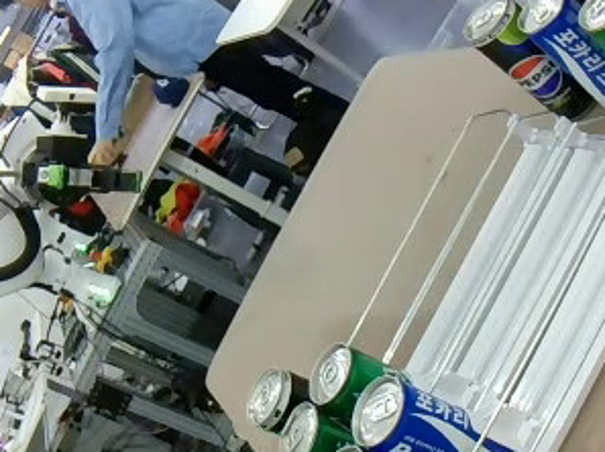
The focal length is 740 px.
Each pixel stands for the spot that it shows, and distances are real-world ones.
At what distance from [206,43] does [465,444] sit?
2.21 m

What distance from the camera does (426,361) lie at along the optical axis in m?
0.69

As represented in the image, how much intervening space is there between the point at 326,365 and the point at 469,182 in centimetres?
31.6

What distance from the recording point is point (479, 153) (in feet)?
2.63

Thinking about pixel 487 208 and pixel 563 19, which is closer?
pixel 563 19

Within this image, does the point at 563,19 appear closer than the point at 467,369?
Yes

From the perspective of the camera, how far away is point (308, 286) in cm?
99.6

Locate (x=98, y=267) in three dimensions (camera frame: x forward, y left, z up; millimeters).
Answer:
(2801, 793, -149)

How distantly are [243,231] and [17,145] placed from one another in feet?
10.15

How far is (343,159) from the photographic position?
1.10 metres

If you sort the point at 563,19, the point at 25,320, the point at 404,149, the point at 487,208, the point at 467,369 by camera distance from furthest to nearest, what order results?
1. the point at 25,320
2. the point at 404,149
3. the point at 487,208
4. the point at 467,369
5. the point at 563,19

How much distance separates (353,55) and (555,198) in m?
3.52

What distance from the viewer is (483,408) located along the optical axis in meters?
0.58

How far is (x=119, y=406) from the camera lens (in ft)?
9.32

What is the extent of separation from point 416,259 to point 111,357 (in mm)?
2471

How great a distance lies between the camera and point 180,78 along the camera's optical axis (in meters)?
2.62

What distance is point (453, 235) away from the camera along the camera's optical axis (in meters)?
0.77

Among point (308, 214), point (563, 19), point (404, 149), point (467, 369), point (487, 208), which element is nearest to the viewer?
point (563, 19)

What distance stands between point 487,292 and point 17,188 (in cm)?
56.6

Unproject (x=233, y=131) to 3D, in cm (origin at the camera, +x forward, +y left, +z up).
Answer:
(451.2, 42.7, 58.5)

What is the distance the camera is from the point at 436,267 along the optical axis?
2.496 ft

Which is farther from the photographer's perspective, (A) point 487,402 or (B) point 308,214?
(B) point 308,214

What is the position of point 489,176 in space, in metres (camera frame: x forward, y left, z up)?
(0.762, -0.196, 0.055)
